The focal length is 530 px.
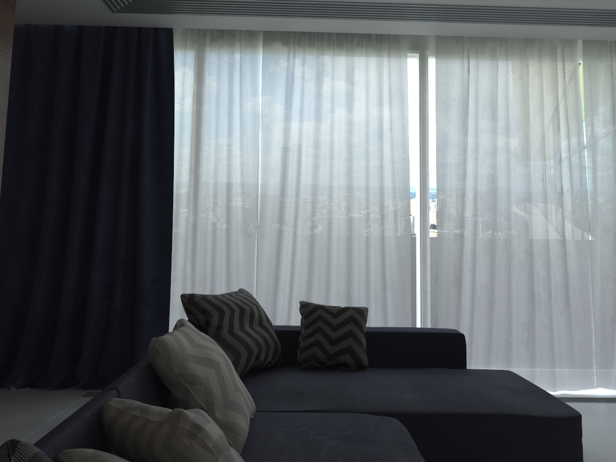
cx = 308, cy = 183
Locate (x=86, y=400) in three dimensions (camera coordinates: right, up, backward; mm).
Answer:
(-1398, -1371, -3360)

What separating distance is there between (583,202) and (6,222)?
4121 millimetres

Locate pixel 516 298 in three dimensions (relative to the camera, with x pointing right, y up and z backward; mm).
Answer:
(1498, -823, -3819)

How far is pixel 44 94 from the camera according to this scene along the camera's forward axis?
384 cm

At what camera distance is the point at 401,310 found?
380cm

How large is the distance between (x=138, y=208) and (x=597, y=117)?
342cm

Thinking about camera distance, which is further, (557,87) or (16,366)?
(557,87)

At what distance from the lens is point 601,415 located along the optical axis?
3.25 m

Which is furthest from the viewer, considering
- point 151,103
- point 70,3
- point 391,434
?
point 151,103

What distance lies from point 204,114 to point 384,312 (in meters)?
1.93

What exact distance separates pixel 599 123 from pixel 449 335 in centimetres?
206

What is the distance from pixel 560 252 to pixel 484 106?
1.19 m

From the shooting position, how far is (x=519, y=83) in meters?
3.94

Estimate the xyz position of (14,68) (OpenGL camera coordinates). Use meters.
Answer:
(-2.11, 0.83, -3.82)

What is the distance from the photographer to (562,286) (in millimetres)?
3787

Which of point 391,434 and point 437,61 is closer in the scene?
point 391,434

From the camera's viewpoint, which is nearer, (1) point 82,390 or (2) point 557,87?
(1) point 82,390

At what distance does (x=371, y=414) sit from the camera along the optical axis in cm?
228

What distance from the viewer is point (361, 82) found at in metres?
4.01

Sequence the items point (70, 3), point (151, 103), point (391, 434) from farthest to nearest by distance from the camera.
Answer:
point (151, 103) > point (70, 3) > point (391, 434)

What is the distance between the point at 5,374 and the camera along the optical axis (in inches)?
143

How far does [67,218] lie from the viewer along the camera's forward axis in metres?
3.78

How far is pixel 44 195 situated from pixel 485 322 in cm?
326
